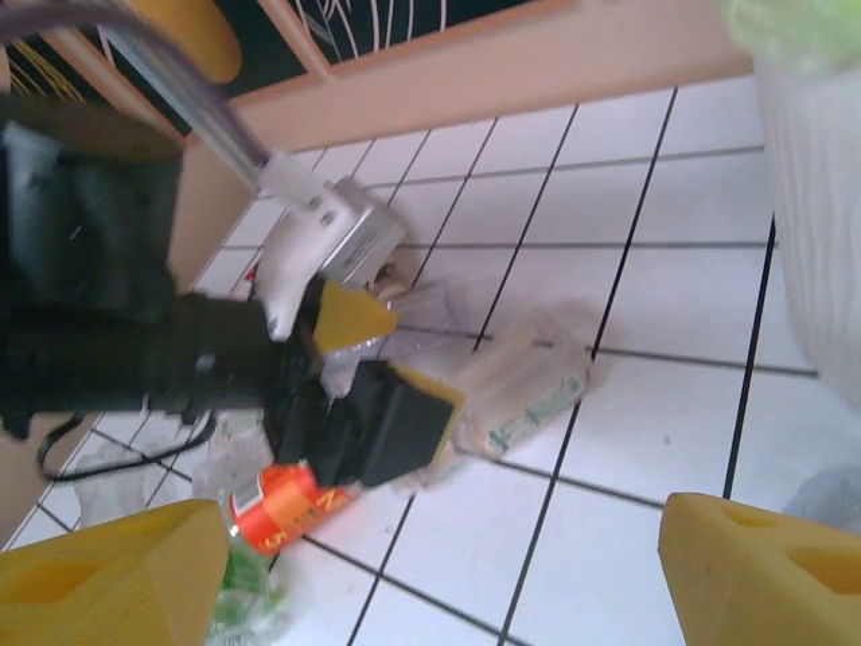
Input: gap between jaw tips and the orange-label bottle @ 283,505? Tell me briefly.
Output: About 32.0 centimeters from the orange-label bottle @ 283,505.
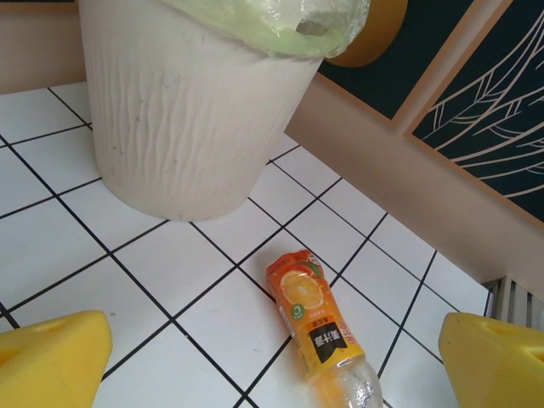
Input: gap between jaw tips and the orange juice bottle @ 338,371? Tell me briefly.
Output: About 24.9 centimeters from the orange juice bottle @ 338,371.
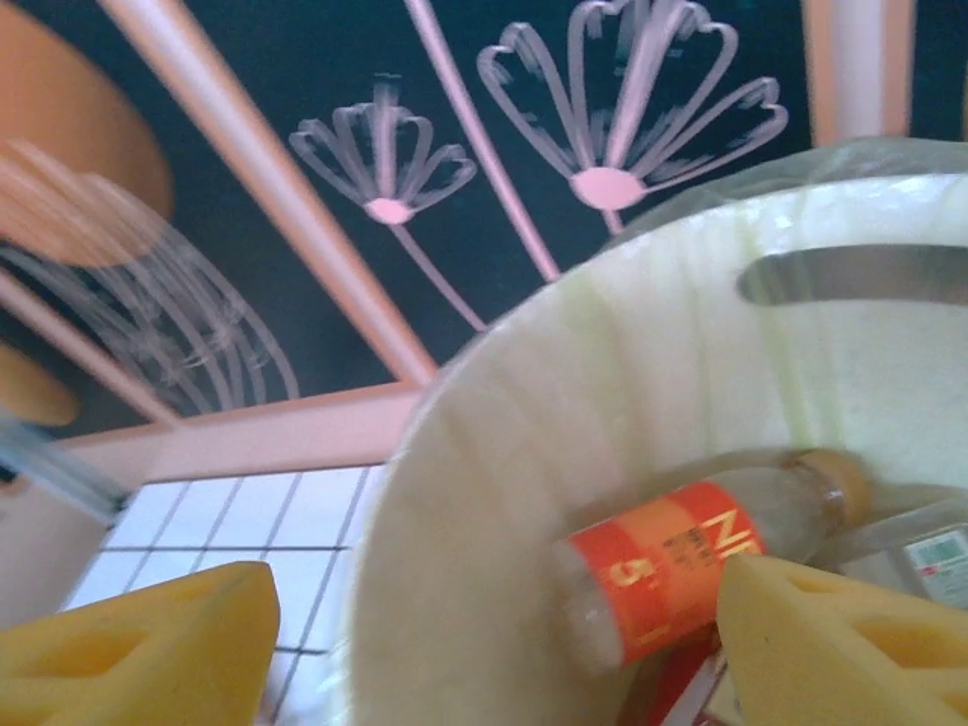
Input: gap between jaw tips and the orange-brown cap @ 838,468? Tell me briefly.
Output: About 25.6 centimeters from the orange-brown cap @ 838,468.
